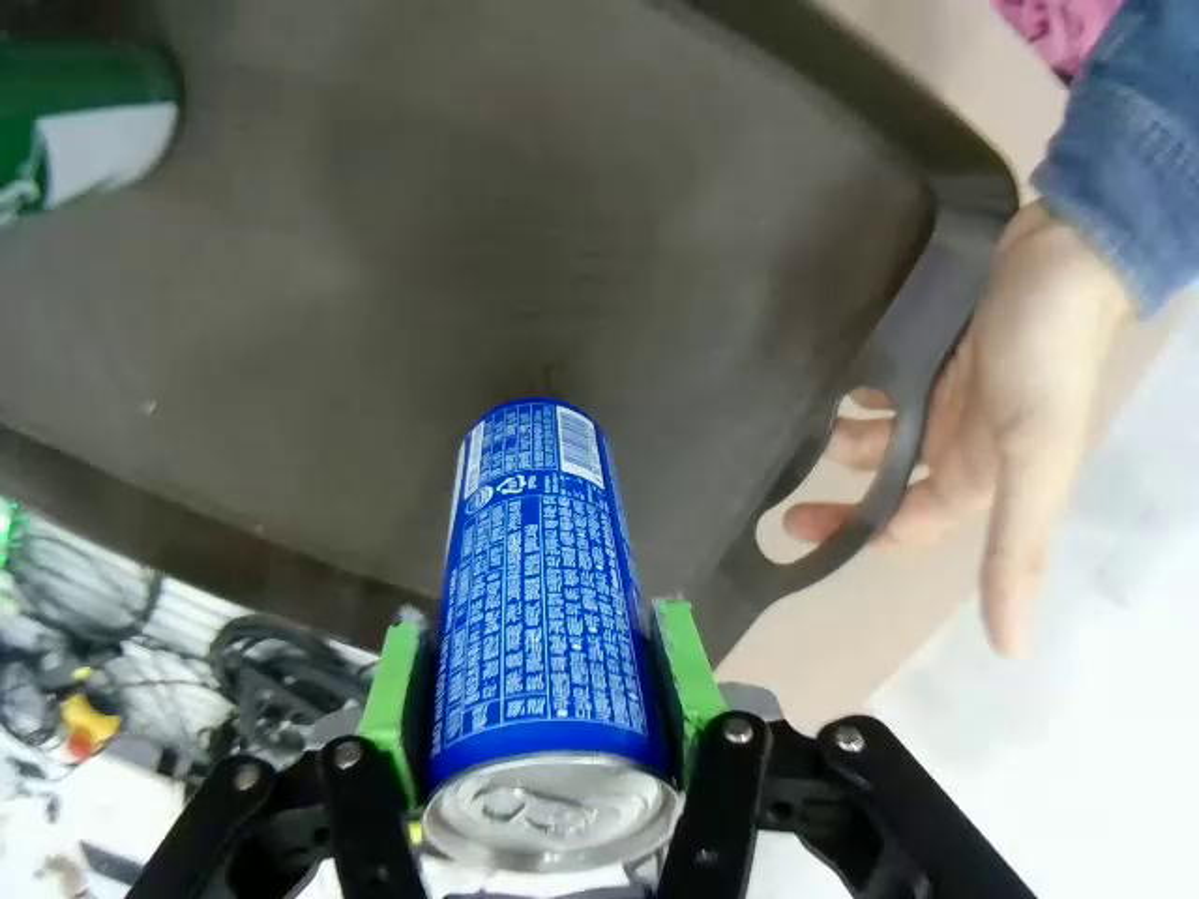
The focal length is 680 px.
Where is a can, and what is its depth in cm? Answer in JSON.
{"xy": [547, 753], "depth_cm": 10.2}
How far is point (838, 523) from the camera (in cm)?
27.2
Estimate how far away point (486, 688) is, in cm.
11.5
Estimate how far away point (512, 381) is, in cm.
24.6
